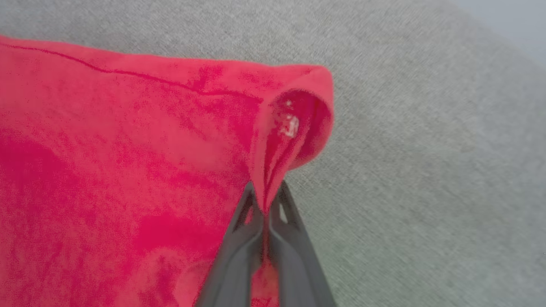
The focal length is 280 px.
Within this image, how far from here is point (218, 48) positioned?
0.18 meters

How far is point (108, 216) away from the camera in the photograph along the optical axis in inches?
5.82

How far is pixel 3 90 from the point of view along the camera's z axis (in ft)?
0.49

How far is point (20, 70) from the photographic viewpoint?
0.491 ft

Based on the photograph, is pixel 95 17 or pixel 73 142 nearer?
pixel 73 142

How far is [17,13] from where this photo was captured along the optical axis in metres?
0.18

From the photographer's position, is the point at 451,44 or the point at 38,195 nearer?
the point at 38,195

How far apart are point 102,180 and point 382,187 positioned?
159 mm

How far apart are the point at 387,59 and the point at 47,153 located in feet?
0.70

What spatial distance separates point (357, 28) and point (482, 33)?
0.290 ft

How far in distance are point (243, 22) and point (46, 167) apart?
0.485ft

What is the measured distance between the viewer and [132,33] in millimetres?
177

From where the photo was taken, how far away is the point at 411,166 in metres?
0.17

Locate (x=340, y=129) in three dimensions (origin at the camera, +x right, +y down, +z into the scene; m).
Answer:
(0.040, -0.015, 0.170)

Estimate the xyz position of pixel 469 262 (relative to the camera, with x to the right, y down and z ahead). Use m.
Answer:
(0.110, 0.061, 0.162)

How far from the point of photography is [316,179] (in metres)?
0.17

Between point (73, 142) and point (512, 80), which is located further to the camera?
point (512, 80)

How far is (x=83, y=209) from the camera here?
14.8 centimetres

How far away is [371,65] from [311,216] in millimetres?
103

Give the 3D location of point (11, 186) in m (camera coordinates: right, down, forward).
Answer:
(-0.147, 0.019, 0.146)

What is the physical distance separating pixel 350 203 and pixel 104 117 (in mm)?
146
